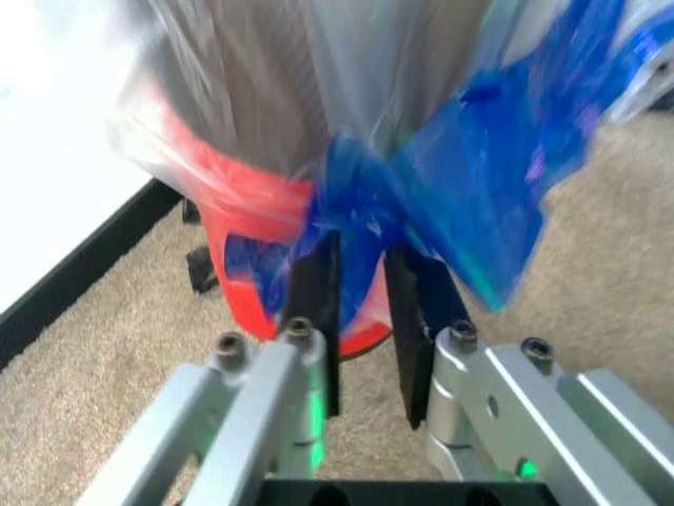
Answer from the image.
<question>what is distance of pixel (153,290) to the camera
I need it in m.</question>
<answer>0.473</answer>
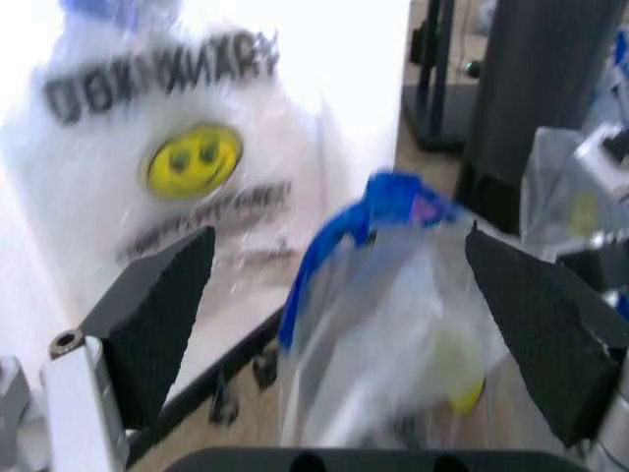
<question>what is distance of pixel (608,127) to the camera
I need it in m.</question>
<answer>0.619</answer>
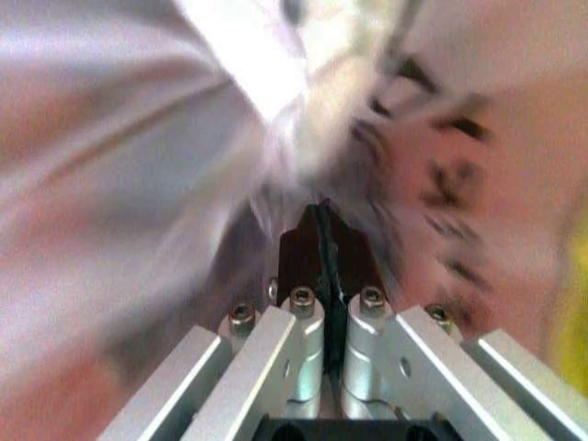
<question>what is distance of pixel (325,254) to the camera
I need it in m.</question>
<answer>0.109</answer>
